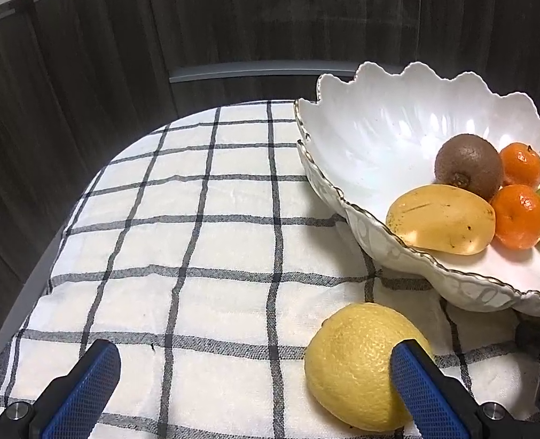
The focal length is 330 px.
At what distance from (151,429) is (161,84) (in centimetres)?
80.1

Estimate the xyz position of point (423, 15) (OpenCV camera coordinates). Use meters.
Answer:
(0.333, -0.447, 0.554)

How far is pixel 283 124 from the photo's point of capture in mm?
357

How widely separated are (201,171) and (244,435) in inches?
9.04

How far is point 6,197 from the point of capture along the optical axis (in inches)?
25.30

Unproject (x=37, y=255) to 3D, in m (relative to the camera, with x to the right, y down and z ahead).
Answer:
(-0.669, 0.090, 0.772)

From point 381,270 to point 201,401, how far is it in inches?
5.23

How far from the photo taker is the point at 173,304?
0.634 ft

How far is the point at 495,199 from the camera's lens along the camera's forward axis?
0.19 meters

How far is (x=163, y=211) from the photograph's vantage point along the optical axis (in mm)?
261

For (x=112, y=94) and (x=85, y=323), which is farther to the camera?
(x=112, y=94)

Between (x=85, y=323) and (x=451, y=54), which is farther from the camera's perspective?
(x=451, y=54)

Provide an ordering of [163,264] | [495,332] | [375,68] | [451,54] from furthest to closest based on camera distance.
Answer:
[451,54] > [375,68] > [163,264] > [495,332]

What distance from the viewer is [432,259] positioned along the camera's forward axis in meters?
0.14

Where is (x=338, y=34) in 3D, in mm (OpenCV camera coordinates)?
(153, -408, 629)

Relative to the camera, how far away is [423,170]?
26.9 centimetres

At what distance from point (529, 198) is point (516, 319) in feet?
0.27

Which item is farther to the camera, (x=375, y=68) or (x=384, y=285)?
(x=375, y=68)

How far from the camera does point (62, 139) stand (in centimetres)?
84.5

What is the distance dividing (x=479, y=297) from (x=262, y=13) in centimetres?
70.0

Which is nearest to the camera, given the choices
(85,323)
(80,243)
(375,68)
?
(85,323)

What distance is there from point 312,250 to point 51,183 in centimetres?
91.2

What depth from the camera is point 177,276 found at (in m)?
0.21
